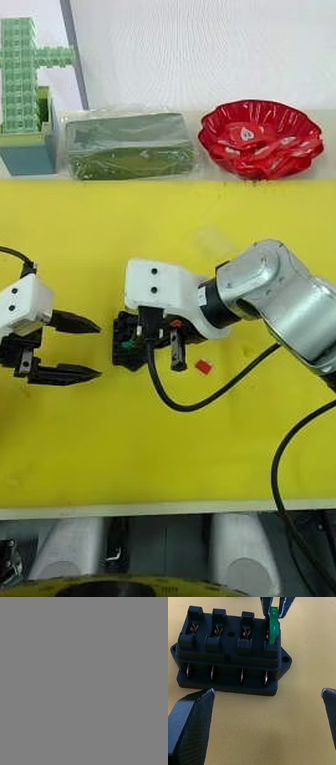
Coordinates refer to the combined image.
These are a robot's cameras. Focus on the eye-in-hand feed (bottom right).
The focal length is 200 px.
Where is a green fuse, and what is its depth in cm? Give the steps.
Pixel: (273, 625)
Opposite edges: (273, 606), (273, 643)
Apparent size = 643 - 606 = 37 px
Physical size: about 2.2 cm
Distance = focal length * physical size / apparent size = 200 * 2.2 / 37 = 11.9 cm
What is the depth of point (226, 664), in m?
0.127
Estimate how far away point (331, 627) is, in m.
0.176
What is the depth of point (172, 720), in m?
0.065
